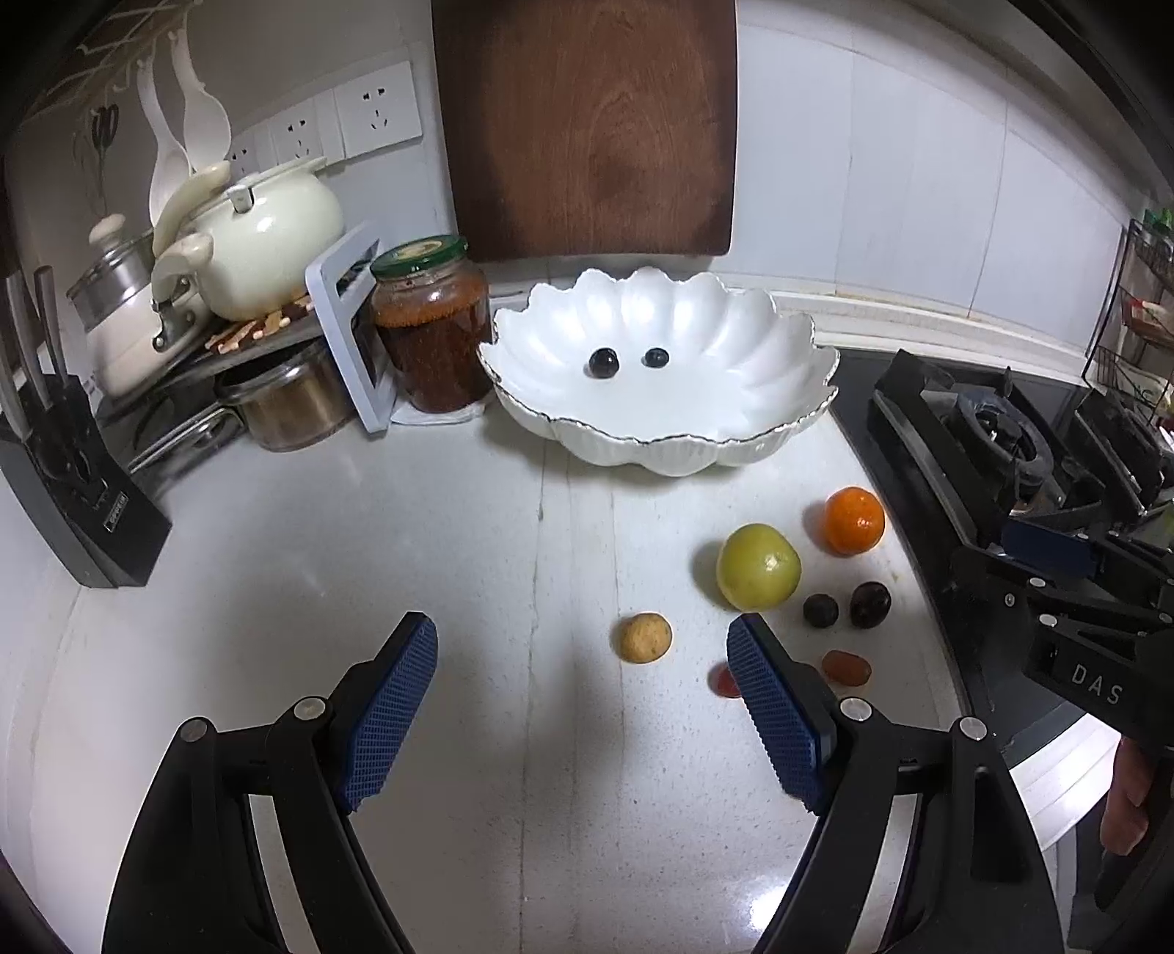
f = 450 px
Looking at the picture, what's the actual width of the small tan fruit located at 645,637? Round it. 1 inch
Which one's further back, the green fruit located at 759,566 or the counter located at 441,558? the counter
Report the depth value at the small tan fruit located at 645,637. Round it. 9 inches
